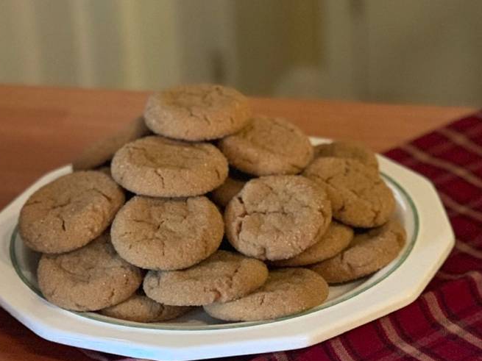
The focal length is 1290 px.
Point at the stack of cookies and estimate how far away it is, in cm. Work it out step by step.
Pixel: (187, 223)
Endpoints: (19, 226), (393, 205)
Span in the image = sqrt((393 - 19)**2 + (226 - 205)**2) = 375 px
Physical span ~ 21.7 cm
Depth = focal length * physical span / span in the image = 1290 * 21.7 / 375 = 74.6 cm
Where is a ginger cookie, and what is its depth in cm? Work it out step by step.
Pixel: (207, 281)
Endpoints: (144, 291), (266, 270)
Span in the image = sqrt((266 - 144)**2 + (291 - 270)**2) = 124 px
Physical span ~ 6.8 cm
Depth = focal length * physical span / span in the image = 1290 * 6.8 / 124 = 70.7 cm
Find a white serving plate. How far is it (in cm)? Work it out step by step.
Pixel: (207, 329)
Endpoints: (4, 307), (438, 267)
Span in the image = sqrt((438 - 4)**2 + (307 - 267)**2) = 436 px
Physical span ~ 24.6 cm
Depth = focal length * physical span / span in the image = 1290 * 24.6 / 436 = 72.8 cm
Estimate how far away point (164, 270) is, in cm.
71.3
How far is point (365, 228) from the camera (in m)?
0.79
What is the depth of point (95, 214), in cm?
74.3
